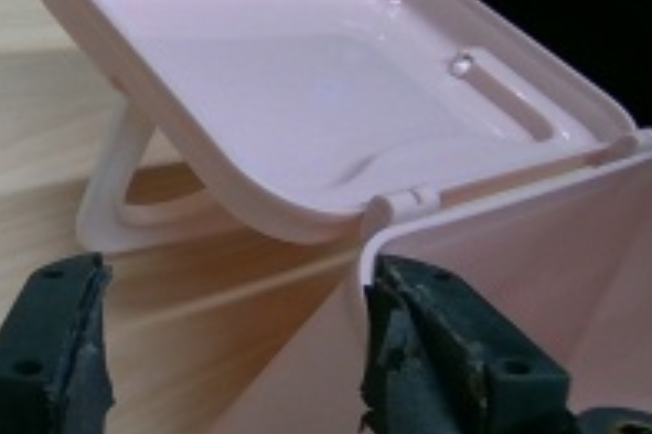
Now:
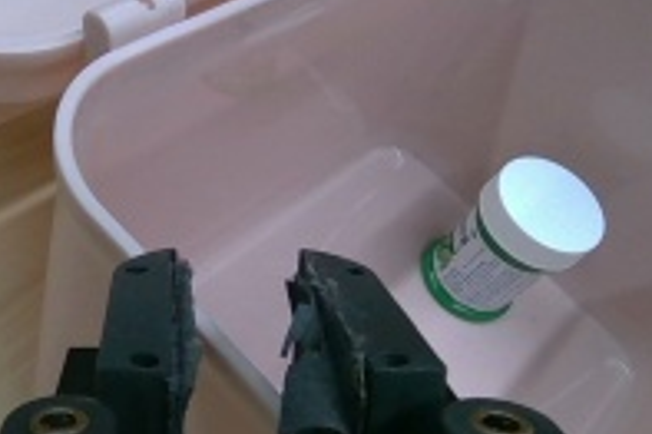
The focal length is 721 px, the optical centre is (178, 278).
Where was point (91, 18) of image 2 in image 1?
[379, 199]
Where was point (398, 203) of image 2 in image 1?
hidden
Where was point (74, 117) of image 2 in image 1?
[367, 267]
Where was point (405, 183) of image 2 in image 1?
hidden
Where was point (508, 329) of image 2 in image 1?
out of view
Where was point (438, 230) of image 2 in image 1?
hidden
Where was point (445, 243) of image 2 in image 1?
hidden
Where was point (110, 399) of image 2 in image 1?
on the gripper
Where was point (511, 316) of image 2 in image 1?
out of view
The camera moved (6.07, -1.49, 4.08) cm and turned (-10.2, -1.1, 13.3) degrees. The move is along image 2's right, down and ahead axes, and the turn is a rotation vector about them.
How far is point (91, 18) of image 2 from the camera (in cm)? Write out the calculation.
In image 1: (379, 199)
Lens distortion: small
Corrected for the turn = (379, 199) rotated by (10.2, 1.1, -13.3) degrees = (363, 17)
Shift in x = 363 - 91 = 272 px
Pixels from centre = 363 - 178 = 185 px
Depth = (focal length * move right - pixels from centre * move ahead) / shift = (721 * 6.07 - 185 * 4.08) / 272 = (4376.47 - 754.8) / 272 = 3621.67 / 272 = 13.3 cm
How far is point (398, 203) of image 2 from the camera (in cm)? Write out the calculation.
In image 1: hidden, so can't triangulate
Estimated depth ≈ 30.8 cm
